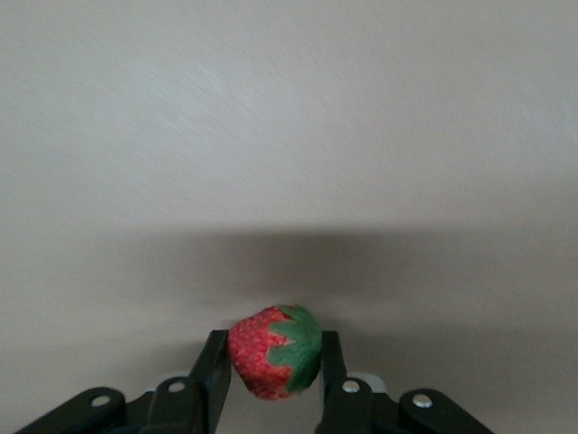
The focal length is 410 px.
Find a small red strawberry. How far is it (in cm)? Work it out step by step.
Position in the image: (272, 344)
Endpoints: (238, 371), (321, 332)
Apparent size = sqrt((321 - 238)^2 + (371 - 332)^2) = 92 px
True size: about 3.2 cm
Distance from the camera = focal length * true size / apparent size = 410 * 3.2 / 92 = 14.3 cm
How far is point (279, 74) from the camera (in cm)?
17.4
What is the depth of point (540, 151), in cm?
18.3
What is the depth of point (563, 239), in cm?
18.6
